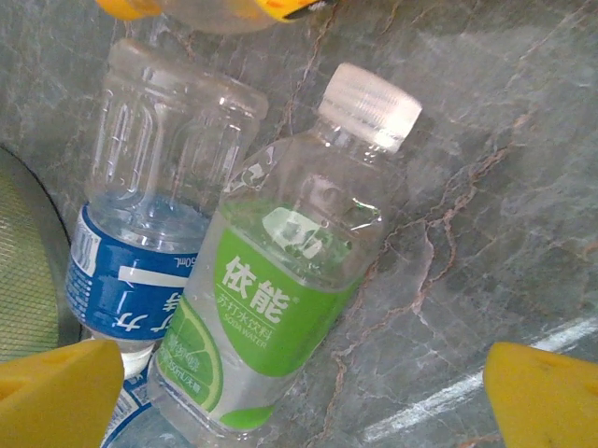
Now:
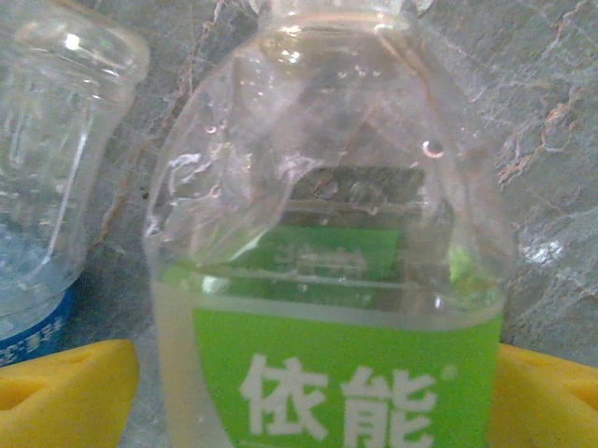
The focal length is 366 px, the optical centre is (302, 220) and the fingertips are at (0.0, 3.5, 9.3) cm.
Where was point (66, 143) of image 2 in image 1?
[221, 155]
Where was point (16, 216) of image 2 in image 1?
[192, 199]
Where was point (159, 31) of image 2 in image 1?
[273, 87]
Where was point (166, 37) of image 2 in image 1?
[277, 91]
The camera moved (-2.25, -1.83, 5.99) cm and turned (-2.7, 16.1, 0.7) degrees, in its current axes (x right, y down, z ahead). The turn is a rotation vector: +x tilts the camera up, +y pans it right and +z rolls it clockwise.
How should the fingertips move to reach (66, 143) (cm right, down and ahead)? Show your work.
Match in image 1: (221, 155)
Lens distortion: small
Corrected for the turn = (221, 155) rotated by (2.7, -16.1, -0.7) degrees = (100, 130)
Shift in x = 100 - 66 = 34 px
Pixels from centre = 100 - 302 = -202 px
Depth = (focal length * move right - pixels from centre * move ahead) / shift = (366 * (-2.25) - (-202) * 5.99) / 34 = (-823.5 - (-1209.98)) / 34 = 386.48 / 34 = 11.4 cm
Right of the camera = (x - centre x) * depth / focal length = (66 - 302) * 11.4 / 366 = -7.4 cm
Down from the camera = (y - centre y) * depth / focal length = (143 - 220) * 11.4 / 366 = -2.4 cm
From the fingertips = (right, down, depth) - fingertips = (-7.4, -2.4, 11.4) - (0.0, 3.5, 9.3) = (-7.4, -5.9, 2.1) cm
Would the fingertips close on that exact spot? no
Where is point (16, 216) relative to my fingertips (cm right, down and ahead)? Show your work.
Match in image 1: (192, 199)
Lens distortion: small
Corrected for the turn = (192, 199) rotated by (2.7, -16.1, -0.7) degrees = (65, 180)
Shift in x = 65 - 16 = 49 px
Pixels from centre = 65 - 302 = -237 px
Depth = (focal length * move right - pixels from centre * move ahead) / shift = (366 * (-2.25) - (-237) * 5.99) / 49 = (-823.5 - (-1419.63)) / 49 = 596.13 / 49 = 12.2 cm
Right of the camera ~ -9.7 cm
Down from the camera ~ -0.2 cm
From the fingertips = (right, down, depth) - fingertips = (-9.7, -0.2, 12.2) - (0.0, 3.5, 9.3) = (-9.7, -3.7, 2.9) cm
Would the fingertips close on that exact spot? no
